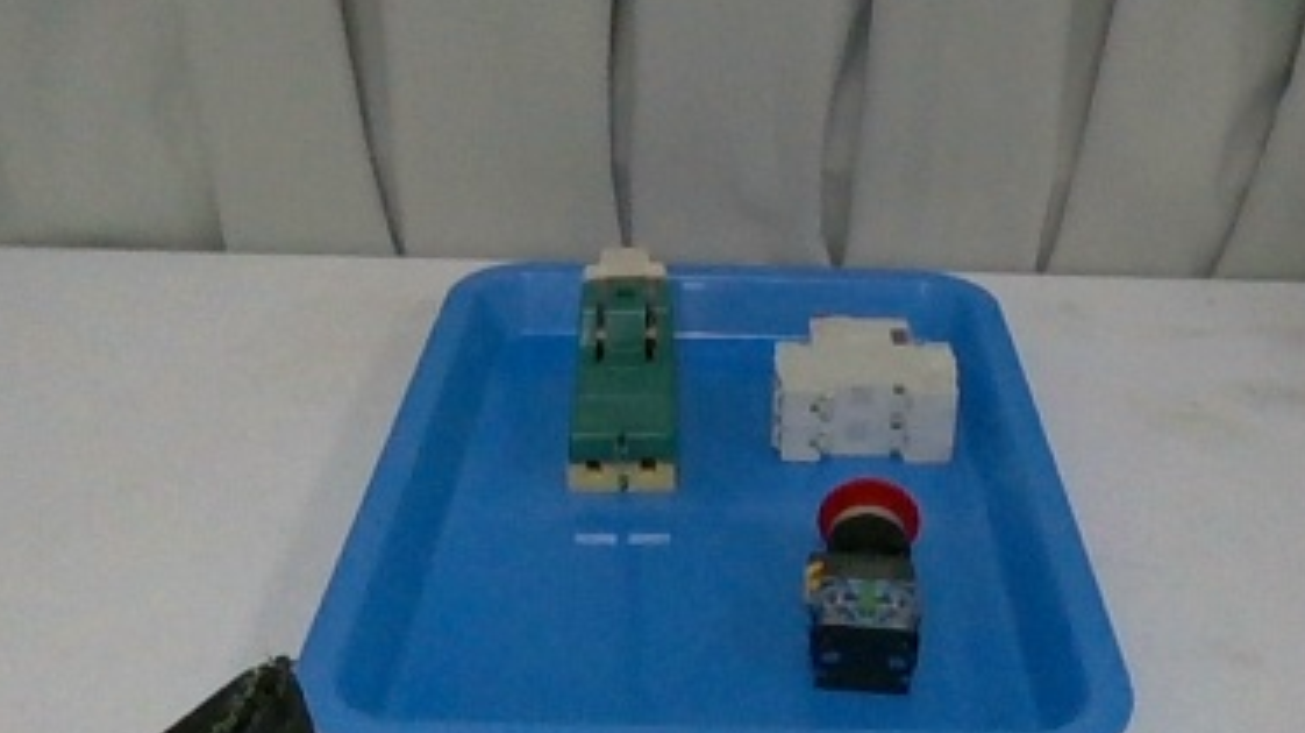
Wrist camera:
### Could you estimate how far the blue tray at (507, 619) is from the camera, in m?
about 0.506 metres

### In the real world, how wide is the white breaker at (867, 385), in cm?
about 7.6 centimetres

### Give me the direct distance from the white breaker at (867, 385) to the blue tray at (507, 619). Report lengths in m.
about 0.178 metres

